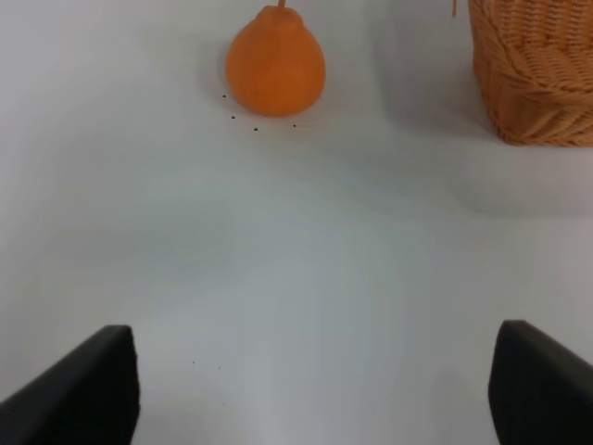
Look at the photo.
1. Please give distance of the orange at (x=275, y=65) from the surface at (x=488, y=297). No need to be exact.
I'd say 23 cm.
2. Tell me the distance from the viewpoint to the orange at (x=275, y=65). No need to be exact.
Roughly 43 cm from the viewpoint.
3. What is the distance between the camera and the surface at (x=131, y=264)? No need to be exact.
Its depth is about 41 cm.
4. What's the depth of the surface at (x=92, y=87) in this frame? No need to be exact.
It's 51 cm away.
5. How distant is the surface at (x=126, y=288) from the surface at (x=220, y=214)? No need to be exact.
Roughly 9 cm.
6. Where along the depth axis is the surface at (x=488, y=297), counting from the camera? No need to be exact.
The depth is 40 cm.
7. Estimate how far from the lens the surface at (x=282, y=225) is. No need to be exact.
The depth is 43 cm.
8. How far is the surface at (x=126, y=288) from me, looking through this camera? No need to be exact.
I'd estimate 40 cm.
